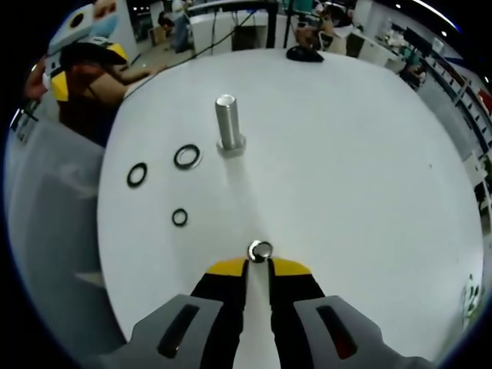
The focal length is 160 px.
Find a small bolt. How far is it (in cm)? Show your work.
Pixel: (260, 248)
Endpoints: (248, 251), (272, 251)
Apparent size = 272 - 248 = 24 px
Physical size ~ 2.0 cm
Depth = focal length * physical size / apparent size = 160 * 2.0 / 24 = 13.3 cm
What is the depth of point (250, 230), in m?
0.145
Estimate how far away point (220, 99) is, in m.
0.124
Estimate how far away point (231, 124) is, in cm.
14.2
